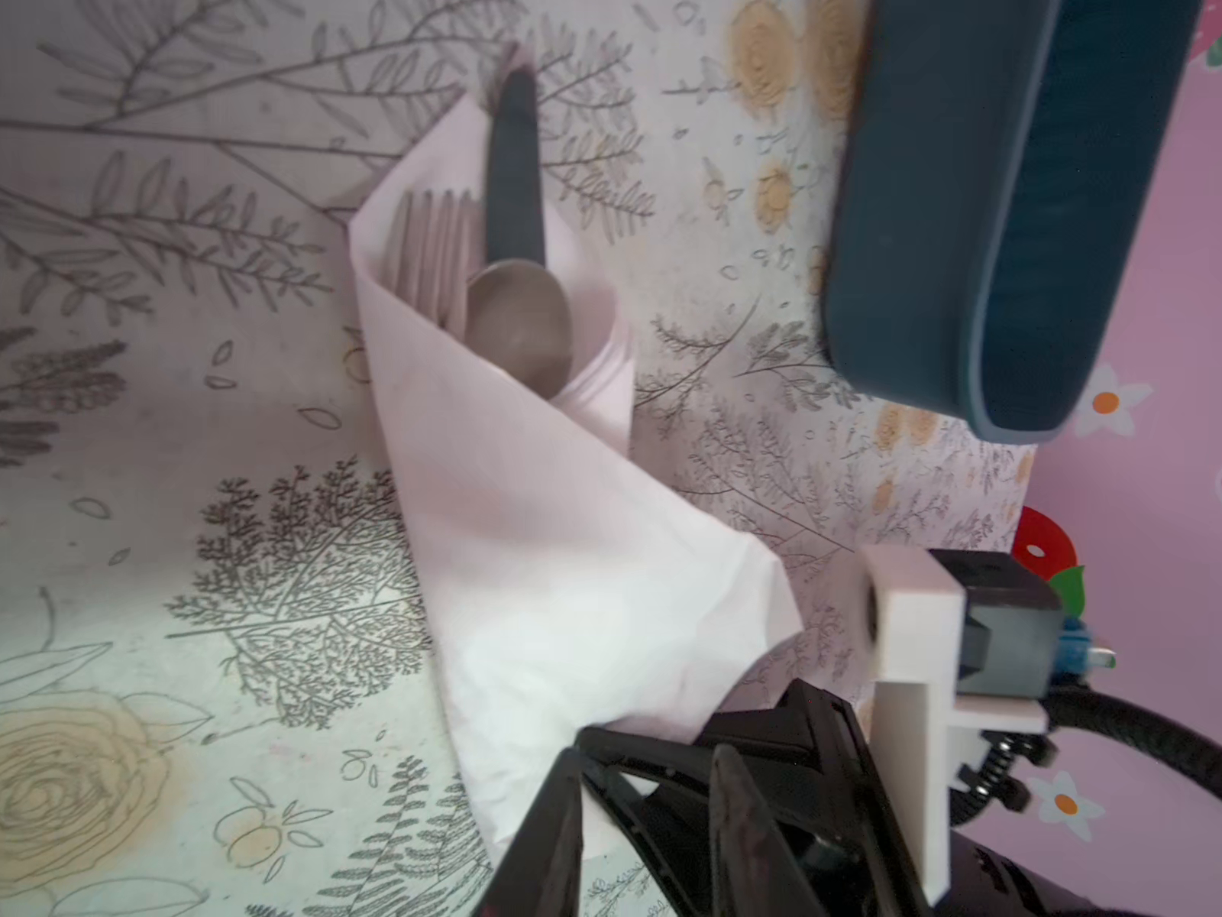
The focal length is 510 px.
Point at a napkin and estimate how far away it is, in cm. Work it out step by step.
Location: (602, 603)
Edges: (350, 243), (651, 735)
Size in pixels = sqrt((651 - 350)^2 + (735 - 243)^2) = 577 px
True size ≈ 15.2 cm
Distance from the camera = focal length * true size / size in pixels = 510 * 15.2 / 577 = 13.4 cm
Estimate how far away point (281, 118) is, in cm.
9.8
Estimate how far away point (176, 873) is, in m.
0.12
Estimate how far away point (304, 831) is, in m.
0.13
